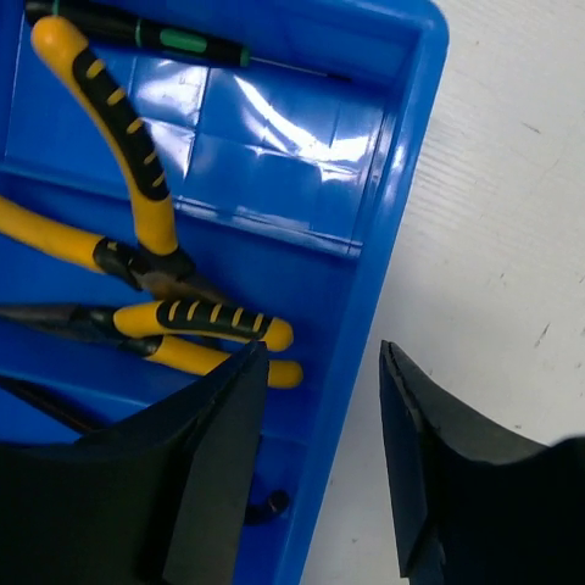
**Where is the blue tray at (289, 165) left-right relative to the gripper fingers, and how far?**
Left: 21mm

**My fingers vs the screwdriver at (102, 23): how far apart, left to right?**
Left: 101mm

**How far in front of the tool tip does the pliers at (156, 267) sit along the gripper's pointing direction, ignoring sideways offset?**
51mm

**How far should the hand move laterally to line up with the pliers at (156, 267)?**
Left: 70mm

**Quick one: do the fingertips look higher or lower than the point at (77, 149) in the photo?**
Lower

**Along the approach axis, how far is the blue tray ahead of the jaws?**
123mm

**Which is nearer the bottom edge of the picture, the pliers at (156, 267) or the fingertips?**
The fingertips

